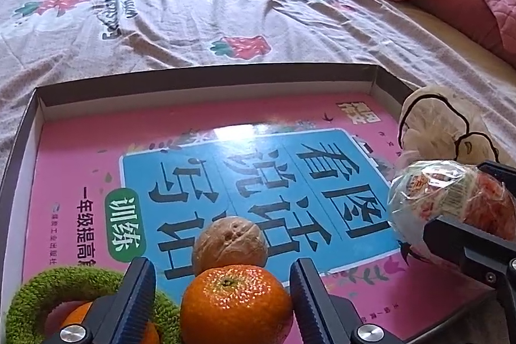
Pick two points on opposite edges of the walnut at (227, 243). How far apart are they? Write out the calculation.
Real size ≈ 3.2 cm
Endpoints: (193, 248), (265, 238)
Size in pixels = √((265 - 193)² + (248 - 238)²) = 73 px
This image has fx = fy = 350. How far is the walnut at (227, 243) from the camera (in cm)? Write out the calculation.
Depth = focal length × real size / size in pixels = 350 × 3.2 / 73 = 15.3 cm
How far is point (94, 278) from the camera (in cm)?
13.2
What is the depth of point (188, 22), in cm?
39.8
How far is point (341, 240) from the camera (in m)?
0.181
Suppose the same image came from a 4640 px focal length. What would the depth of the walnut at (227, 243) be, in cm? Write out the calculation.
Depth = focal length × real size / size in pixels = 4640 × 3.2 / 73 = 203.4 cm
